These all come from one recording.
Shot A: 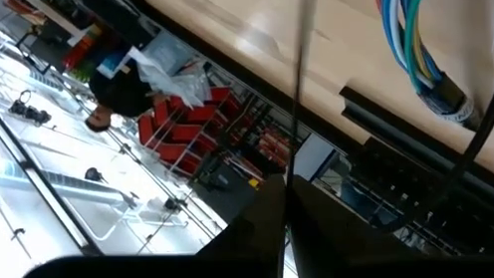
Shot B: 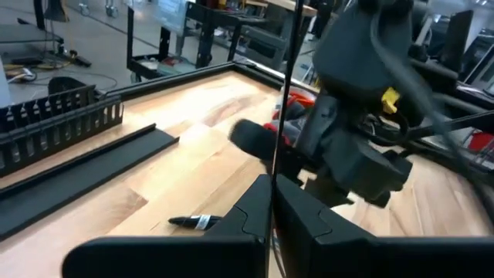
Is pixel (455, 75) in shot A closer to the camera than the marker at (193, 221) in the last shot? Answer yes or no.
Yes

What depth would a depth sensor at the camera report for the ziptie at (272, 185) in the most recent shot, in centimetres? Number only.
9.3

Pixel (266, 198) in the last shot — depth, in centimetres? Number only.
8.0

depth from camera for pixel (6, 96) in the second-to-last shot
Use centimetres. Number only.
444.2

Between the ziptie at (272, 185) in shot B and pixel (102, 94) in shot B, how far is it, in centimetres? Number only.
40.9

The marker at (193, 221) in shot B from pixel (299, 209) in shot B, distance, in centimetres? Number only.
23.8

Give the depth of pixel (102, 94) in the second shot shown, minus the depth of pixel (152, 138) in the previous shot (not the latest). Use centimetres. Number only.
-389.9

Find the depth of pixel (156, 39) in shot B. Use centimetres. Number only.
325.9

